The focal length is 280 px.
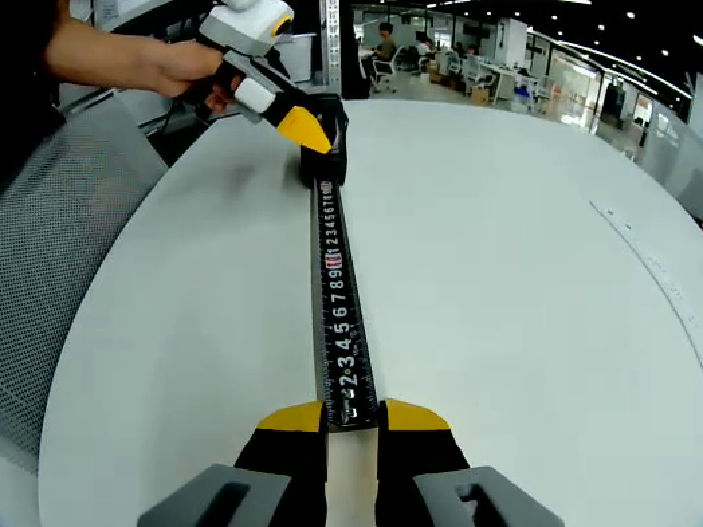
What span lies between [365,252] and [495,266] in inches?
3.78

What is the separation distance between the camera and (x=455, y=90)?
401.5cm

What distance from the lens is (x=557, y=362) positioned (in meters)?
0.132

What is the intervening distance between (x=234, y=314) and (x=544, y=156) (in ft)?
1.559

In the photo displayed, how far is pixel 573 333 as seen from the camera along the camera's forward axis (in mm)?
144

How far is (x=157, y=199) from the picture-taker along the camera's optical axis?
28.0 cm

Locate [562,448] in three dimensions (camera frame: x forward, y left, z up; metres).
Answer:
(0.095, -0.112, -0.099)

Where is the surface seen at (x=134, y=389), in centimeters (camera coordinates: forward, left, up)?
(12.0, 12.9, -7.5)

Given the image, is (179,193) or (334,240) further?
(179,193)

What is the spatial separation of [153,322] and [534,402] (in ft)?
0.780

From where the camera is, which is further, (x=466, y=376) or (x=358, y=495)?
(x=466, y=376)

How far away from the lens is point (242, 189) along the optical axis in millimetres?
275

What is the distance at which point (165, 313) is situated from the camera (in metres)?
0.160

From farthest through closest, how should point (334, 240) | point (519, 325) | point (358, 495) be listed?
point (334, 240) > point (519, 325) > point (358, 495)

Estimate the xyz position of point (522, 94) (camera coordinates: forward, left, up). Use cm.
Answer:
(343.7, -280.8, 278.5)

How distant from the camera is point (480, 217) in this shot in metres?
0.230

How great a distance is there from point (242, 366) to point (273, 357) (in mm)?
18

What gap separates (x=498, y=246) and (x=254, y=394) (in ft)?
0.652

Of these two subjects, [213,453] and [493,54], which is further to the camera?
[493,54]

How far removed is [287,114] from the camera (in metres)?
0.213

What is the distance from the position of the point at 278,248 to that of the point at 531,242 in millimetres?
208

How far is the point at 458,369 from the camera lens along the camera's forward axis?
0.448 ft

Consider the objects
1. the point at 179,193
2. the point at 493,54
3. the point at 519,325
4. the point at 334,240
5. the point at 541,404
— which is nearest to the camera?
the point at 541,404
